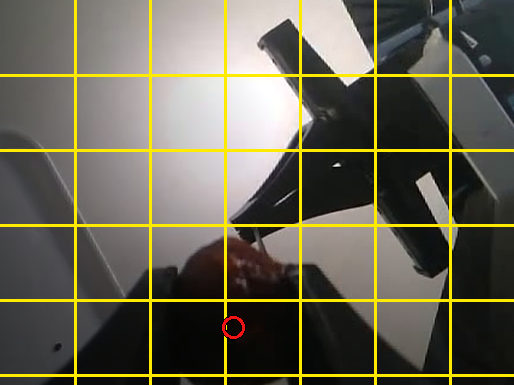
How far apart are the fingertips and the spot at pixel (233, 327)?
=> 1.3 cm
